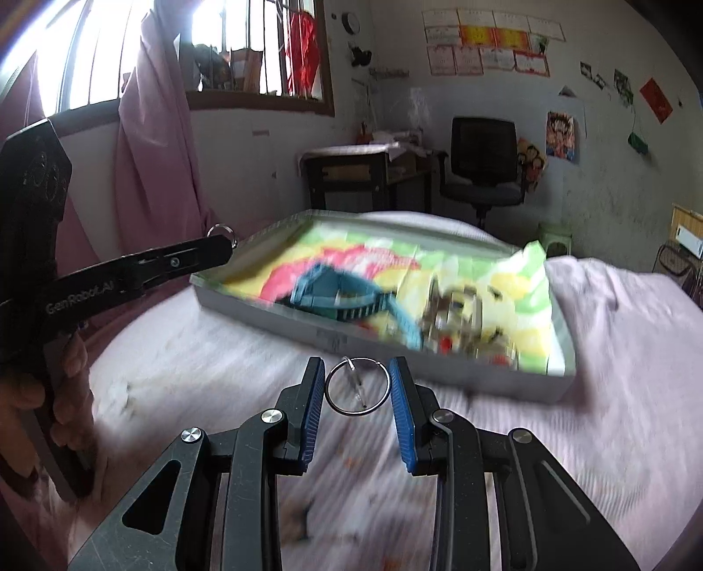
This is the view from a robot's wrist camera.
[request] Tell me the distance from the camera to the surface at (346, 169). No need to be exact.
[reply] ~40 in
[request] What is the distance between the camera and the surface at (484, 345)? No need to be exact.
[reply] ~8 in
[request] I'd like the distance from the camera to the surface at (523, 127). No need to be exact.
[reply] ~54 in
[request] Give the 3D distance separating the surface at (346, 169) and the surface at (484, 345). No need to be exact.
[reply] ~39 in
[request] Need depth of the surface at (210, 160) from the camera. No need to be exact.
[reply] ~27 in
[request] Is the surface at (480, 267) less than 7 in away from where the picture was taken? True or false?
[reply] false
